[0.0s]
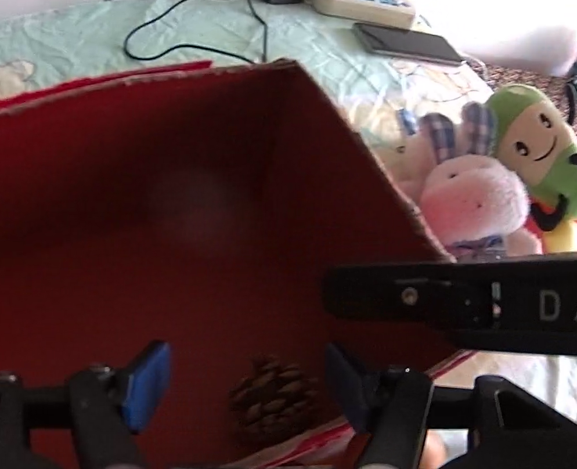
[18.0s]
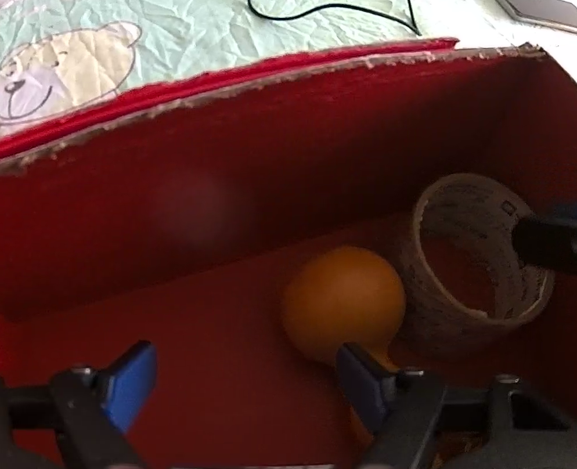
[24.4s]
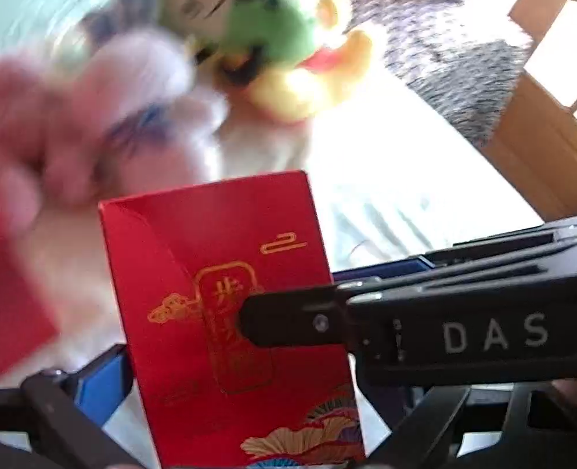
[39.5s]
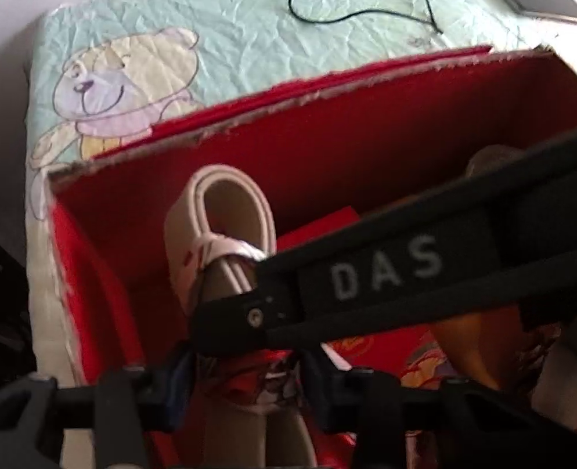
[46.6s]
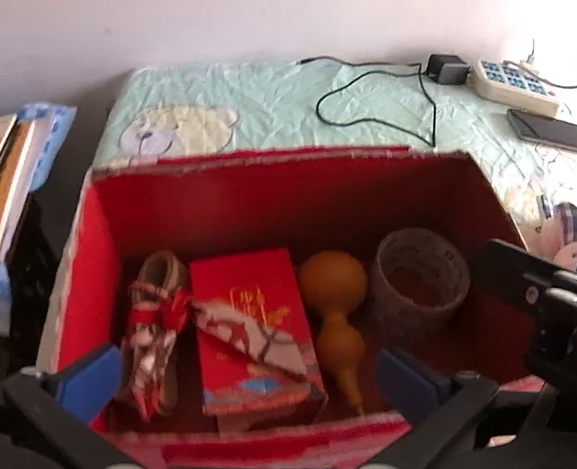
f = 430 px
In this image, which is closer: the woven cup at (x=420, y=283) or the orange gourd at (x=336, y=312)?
the orange gourd
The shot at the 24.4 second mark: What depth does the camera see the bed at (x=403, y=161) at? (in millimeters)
408 mm
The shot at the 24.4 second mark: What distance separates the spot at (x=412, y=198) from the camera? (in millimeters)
386 mm
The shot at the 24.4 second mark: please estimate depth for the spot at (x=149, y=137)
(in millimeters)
256 mm
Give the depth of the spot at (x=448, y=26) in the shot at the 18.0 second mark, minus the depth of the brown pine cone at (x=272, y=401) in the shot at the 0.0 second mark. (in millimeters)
166 mm
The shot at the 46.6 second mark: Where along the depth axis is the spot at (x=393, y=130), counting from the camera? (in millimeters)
556 mm
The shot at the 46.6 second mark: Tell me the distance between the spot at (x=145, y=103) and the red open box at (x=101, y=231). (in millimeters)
333 mm
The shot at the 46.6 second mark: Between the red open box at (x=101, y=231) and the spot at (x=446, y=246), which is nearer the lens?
the red open box at (x=101, y=231)
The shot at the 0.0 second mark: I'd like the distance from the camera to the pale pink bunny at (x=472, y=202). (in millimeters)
265 mm
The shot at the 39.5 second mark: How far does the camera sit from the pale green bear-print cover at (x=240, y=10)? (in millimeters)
424 mm
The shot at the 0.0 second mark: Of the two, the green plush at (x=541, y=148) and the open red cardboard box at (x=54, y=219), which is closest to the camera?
the open red cardboard box
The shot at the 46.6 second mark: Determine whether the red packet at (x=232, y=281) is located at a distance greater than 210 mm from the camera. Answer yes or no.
yes
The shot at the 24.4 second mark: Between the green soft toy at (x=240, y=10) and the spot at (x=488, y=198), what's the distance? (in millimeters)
313 mm
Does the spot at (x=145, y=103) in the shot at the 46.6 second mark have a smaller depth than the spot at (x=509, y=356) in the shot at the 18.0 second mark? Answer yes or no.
no
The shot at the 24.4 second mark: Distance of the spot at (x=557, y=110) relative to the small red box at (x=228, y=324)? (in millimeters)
1554 mm
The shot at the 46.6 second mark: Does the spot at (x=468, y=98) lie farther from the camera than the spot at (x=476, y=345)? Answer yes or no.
yes
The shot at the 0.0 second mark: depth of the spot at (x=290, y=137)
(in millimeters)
274 mm
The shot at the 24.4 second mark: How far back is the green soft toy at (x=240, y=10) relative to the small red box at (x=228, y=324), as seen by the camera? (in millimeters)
131 mm
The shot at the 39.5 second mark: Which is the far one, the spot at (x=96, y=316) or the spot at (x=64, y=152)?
the spot at (x=64, y=152)
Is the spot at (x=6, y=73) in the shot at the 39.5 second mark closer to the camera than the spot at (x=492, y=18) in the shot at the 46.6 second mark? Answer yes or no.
yes
